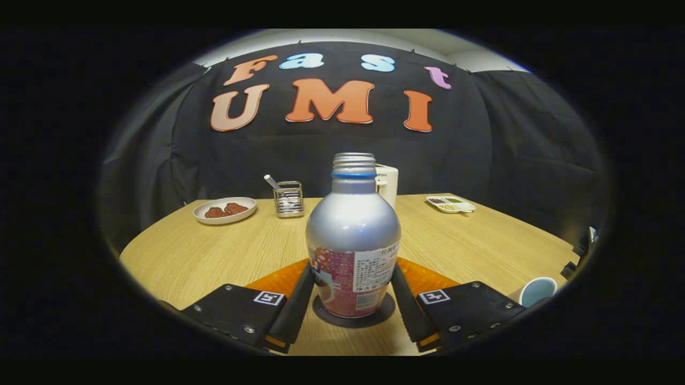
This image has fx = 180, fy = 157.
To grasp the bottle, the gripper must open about 2 inches.
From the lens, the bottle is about 4 inches away.
